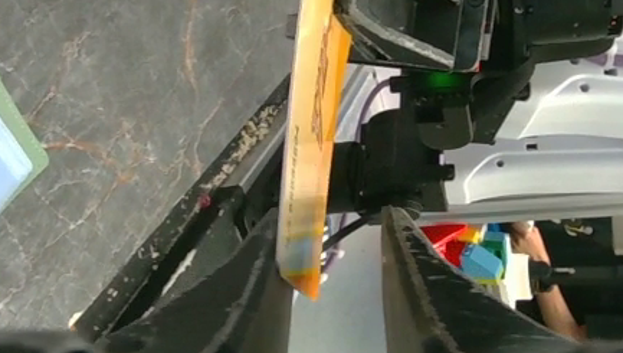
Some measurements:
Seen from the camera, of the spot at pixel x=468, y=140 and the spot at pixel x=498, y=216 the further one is the spot at pixel x=498, y=216.
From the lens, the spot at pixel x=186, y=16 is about 45cm away.
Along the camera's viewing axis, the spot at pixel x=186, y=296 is 9cm out.
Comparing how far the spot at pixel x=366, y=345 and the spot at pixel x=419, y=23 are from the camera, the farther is the spot at pixel x=366, y=345.
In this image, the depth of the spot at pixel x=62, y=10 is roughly 34cm.
